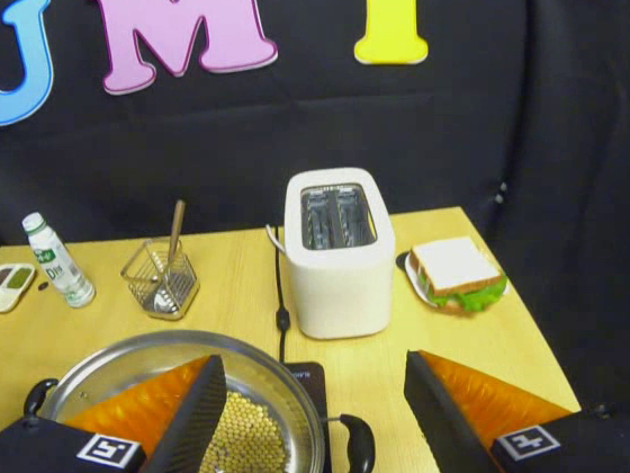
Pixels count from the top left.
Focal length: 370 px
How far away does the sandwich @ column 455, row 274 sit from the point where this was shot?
48.1cm.
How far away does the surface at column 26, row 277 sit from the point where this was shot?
60.5cm.
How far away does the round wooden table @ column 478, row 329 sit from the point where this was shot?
45.2cm.
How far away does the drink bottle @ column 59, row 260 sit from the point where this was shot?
50.6cm.
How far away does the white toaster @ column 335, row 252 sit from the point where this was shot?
39.4cm.
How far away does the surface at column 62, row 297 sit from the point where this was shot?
59.0cm.
